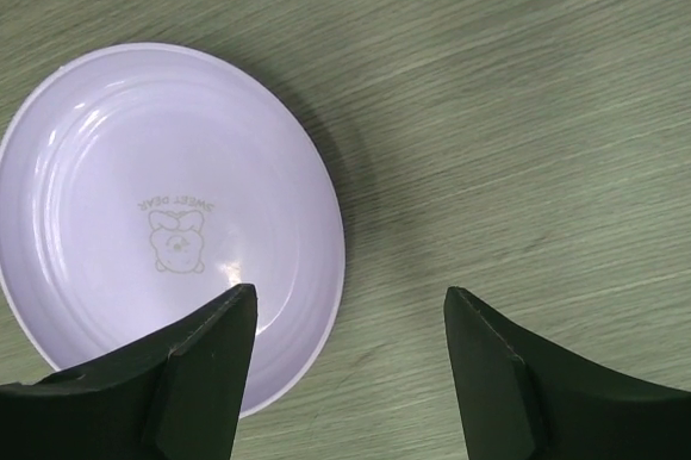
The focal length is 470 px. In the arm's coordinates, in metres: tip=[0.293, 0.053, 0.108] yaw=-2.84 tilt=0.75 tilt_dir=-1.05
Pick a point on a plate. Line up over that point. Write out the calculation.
Plate: at (157, 182)
Spot straight below the gripper: (388, 247)
Gap right in the picture ≈ -0.125 m
Gap up in the picture ≈ 0.033 m
Picture right, in the arm's axes = (cos(yaw), sin(yaw)) = (cos(-2.84), sin(-2.84)) = (-0.955, -0.297)
Picture up, in the arm's axes = (-sin(yaw), cos(yaw)) = (0.297, -0.955)
Move = gap right × picture right + gap up × picture up = -0.125 × (-0.955, -0.297) + 0.033 × (0.297, -0.955) = (0.129, 0.006) m
Goal = tip + move = (0.293, 0.053) + (0.129, 0.006) = (0.422, 0.059) m
Distance to move = √(0.129² + 0.006²) = 0.129 m
Lined up before the move (within 0.02 m)? 0.129 ≥ 0.02, so no
